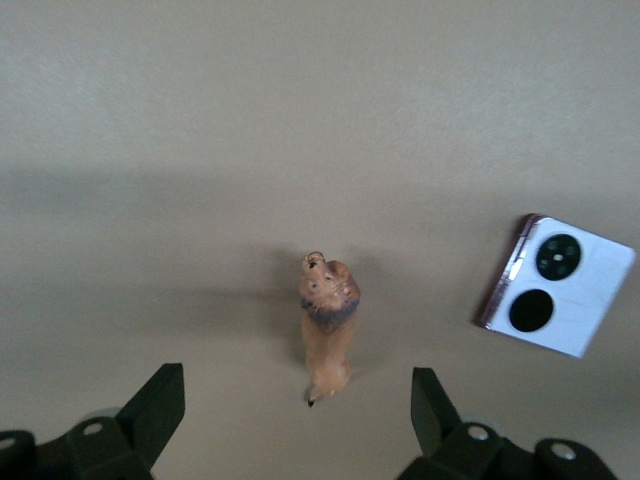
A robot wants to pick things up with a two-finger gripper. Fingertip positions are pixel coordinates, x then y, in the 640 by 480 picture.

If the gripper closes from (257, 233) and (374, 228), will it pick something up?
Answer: No

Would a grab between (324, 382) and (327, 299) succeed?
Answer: No

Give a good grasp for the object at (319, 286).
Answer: [[264, 310], [391, 329]]

